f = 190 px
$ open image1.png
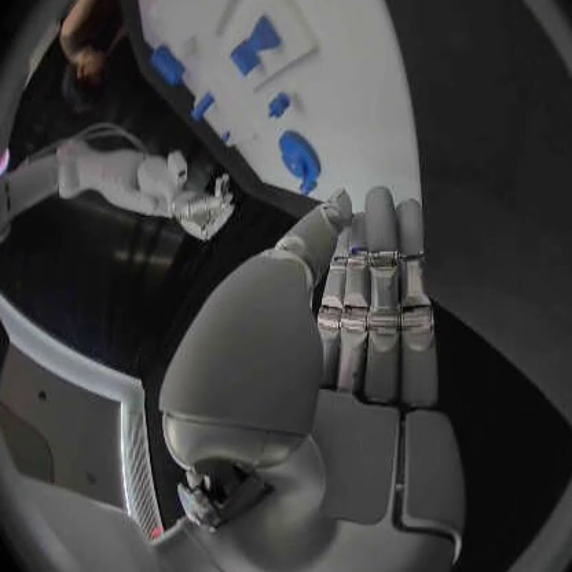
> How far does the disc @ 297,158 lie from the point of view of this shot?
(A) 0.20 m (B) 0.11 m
A
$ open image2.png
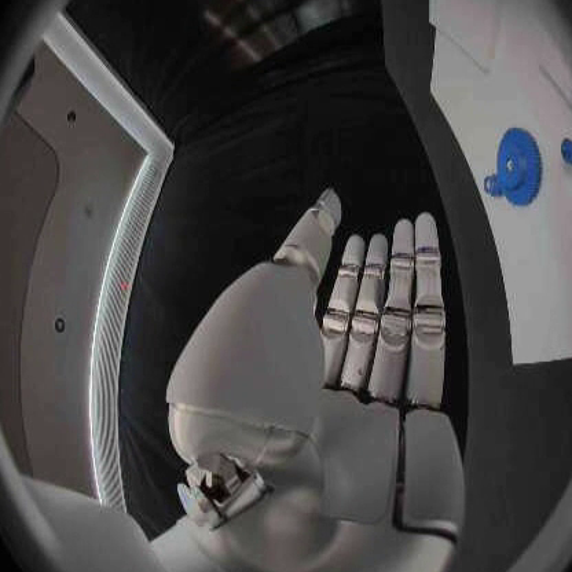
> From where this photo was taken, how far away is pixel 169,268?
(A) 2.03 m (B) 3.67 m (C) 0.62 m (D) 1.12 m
D
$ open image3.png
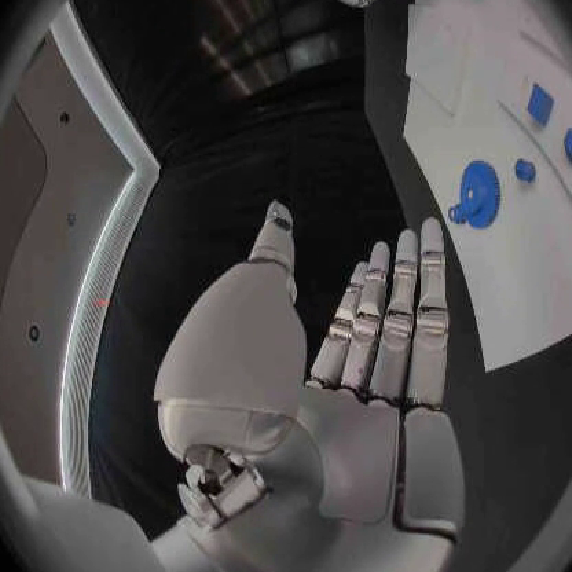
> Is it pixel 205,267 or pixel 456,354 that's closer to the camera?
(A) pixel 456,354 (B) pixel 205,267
A
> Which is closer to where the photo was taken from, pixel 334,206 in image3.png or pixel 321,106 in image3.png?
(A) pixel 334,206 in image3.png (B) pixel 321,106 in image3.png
A
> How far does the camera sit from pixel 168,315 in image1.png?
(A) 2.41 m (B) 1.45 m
B
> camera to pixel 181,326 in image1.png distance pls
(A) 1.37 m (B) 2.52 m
A
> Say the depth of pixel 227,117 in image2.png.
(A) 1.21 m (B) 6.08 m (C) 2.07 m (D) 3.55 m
A
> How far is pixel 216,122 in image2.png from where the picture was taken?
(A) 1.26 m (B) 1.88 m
A
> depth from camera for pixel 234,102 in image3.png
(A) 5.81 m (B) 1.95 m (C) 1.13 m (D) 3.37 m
C
